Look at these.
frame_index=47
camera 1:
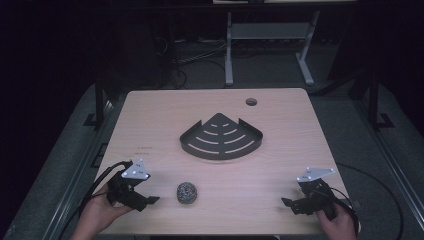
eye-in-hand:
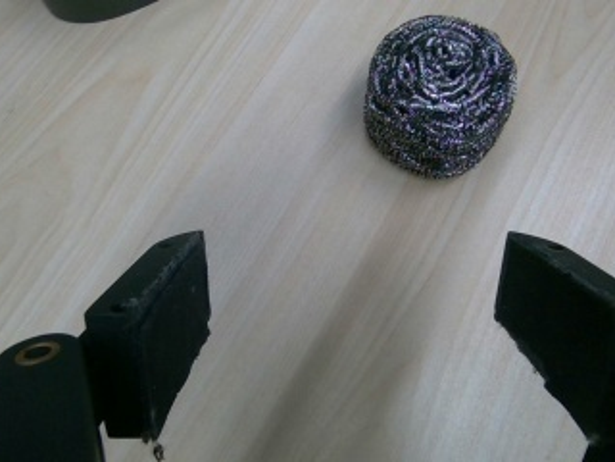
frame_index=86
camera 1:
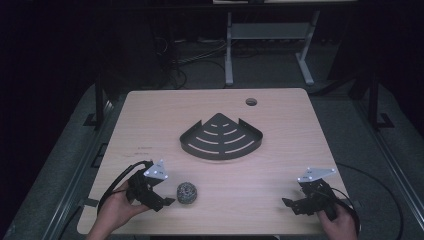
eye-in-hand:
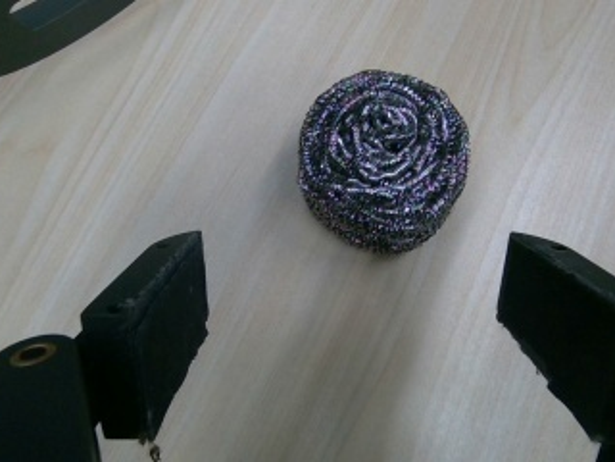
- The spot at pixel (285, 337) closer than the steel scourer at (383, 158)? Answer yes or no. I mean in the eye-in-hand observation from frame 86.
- No
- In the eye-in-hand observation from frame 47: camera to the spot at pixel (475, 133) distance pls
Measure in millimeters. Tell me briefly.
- 147 mm from the camera.
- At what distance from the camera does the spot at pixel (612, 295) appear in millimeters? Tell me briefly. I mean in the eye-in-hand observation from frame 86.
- Approximately 67 mm.
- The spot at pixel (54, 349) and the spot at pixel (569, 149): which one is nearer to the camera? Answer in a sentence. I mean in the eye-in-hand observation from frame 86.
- The spot at pixel (54, 349) is closer.
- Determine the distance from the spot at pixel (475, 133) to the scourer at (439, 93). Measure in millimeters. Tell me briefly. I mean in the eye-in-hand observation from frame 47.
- Roughly 19 mm in a straight line.
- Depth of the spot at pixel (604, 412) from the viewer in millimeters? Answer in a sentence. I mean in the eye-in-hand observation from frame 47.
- The camera is 67 mm from the spot at pixel (604, 412).
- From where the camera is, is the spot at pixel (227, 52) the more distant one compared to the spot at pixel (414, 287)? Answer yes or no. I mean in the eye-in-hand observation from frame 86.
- Yes
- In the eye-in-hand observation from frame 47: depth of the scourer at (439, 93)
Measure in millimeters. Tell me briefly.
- 148 mm or so.
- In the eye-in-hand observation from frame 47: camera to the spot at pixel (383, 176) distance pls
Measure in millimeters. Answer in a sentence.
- I'd say 183 mm.
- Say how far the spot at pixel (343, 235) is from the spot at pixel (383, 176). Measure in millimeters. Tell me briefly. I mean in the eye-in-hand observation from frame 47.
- Close to 32 mm.
